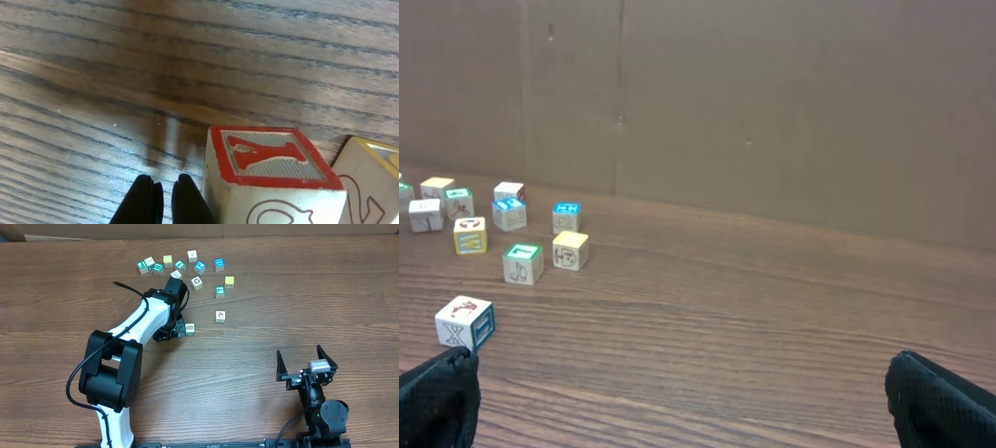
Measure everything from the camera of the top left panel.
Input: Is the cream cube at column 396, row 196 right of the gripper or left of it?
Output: right
